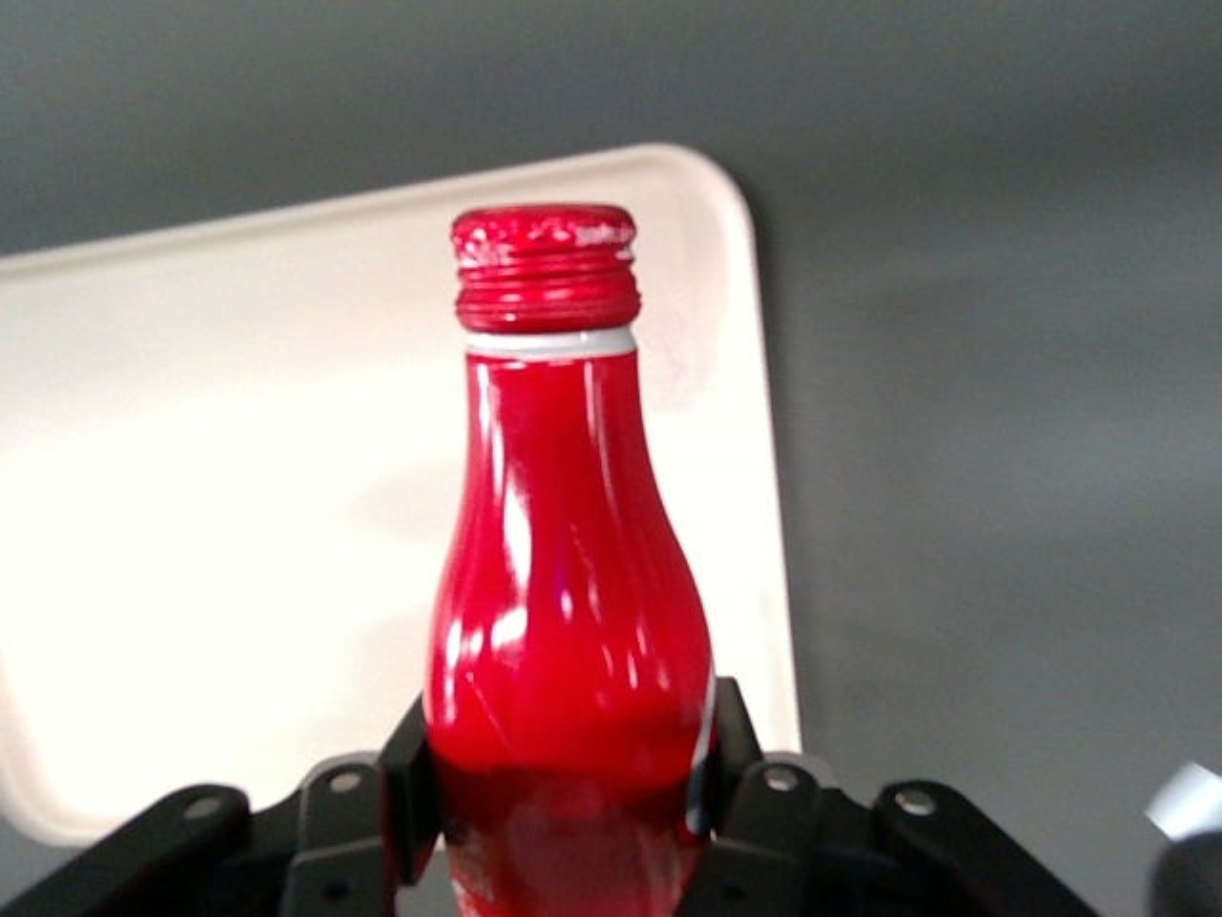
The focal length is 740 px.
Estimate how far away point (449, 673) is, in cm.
11.7
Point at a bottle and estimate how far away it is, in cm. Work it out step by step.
Location: (569, 658)
Edges: (447, 560), (684, 560)
Span in pixels = 684 - 447 = 237 px
Actual span ≈ 3.9 cm
Depth = focal length · actual span / span in pixels = 740 · 3.9 / 237 = 12.2 cm
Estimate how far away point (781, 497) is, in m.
0.276
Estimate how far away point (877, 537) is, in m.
0.272
